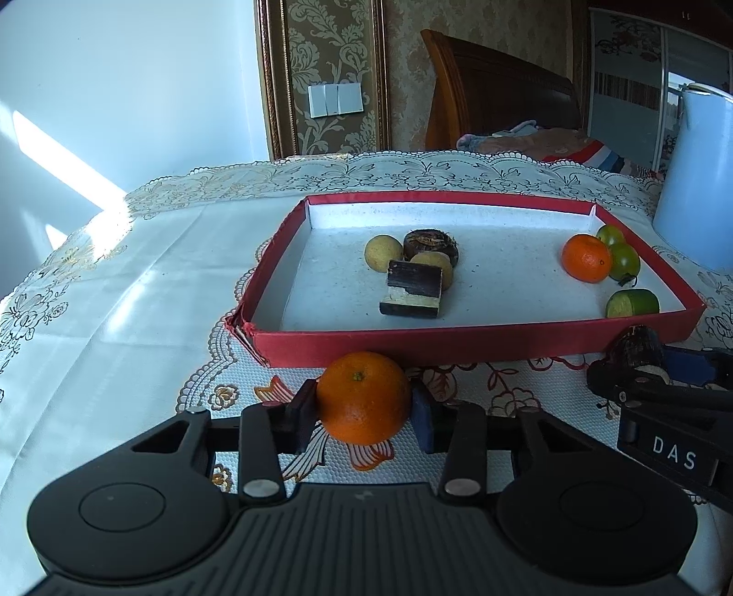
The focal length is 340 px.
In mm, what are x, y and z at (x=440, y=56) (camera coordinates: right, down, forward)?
(270, -862, 943)

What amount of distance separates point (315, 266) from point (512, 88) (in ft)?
5.12

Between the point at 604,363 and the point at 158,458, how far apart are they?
0.20m

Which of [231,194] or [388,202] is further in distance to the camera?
[231,194]

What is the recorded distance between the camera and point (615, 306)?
0.610 ft

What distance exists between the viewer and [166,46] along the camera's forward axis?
51.7 cm

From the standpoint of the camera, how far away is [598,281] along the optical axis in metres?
0.23

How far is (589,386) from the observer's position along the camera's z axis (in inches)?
6.26

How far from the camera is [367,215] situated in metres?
0.33

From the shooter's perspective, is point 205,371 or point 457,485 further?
point 205,371

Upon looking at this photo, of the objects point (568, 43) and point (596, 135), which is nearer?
point (568, 43)

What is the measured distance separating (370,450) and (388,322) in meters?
0.09

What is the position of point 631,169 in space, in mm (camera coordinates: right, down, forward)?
(1625, -822, 1486)

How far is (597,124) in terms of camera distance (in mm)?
2555

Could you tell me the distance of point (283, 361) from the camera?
0.18m

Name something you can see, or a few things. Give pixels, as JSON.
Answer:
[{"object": "lace-edged cloth", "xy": [115, 298]}, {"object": "wardrobe door", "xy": [642, 101]}]

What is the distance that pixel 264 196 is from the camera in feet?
1.43

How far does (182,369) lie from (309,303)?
0.10 meters
